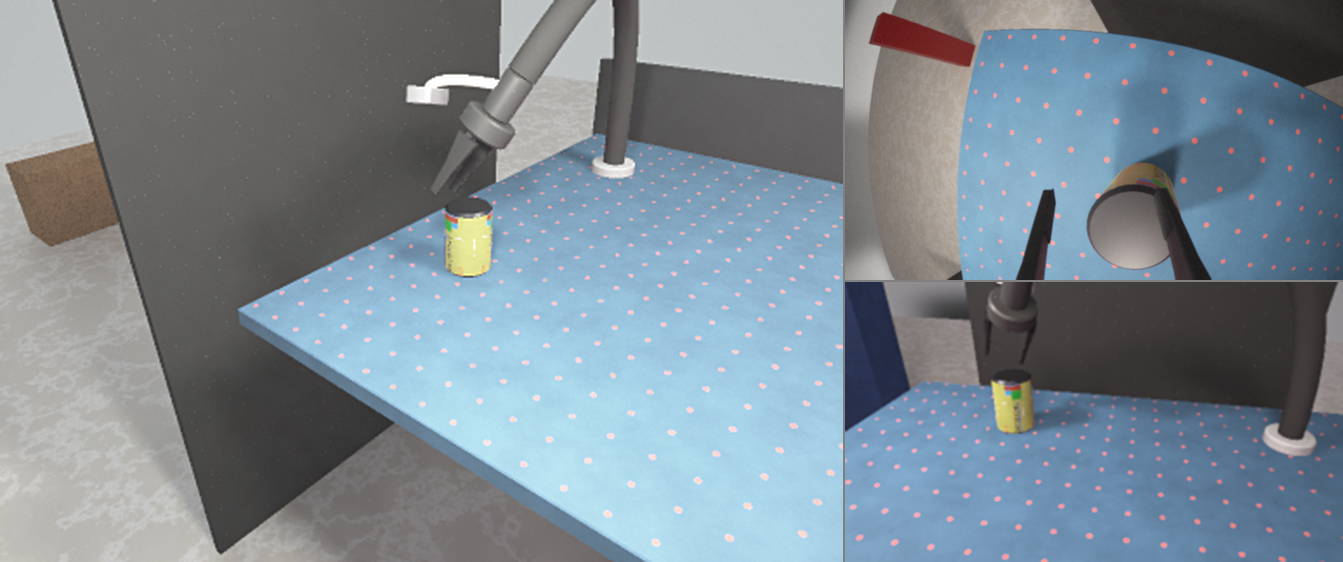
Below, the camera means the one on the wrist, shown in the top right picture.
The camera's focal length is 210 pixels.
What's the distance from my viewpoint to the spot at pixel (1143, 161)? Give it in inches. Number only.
9.8

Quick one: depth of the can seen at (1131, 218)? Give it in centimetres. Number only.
14.4

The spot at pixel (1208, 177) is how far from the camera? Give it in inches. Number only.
8.9

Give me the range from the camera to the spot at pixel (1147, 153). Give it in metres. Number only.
0.246

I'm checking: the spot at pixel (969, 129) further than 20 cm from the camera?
yes

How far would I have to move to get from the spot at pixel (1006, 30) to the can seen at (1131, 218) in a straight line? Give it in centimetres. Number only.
32.6

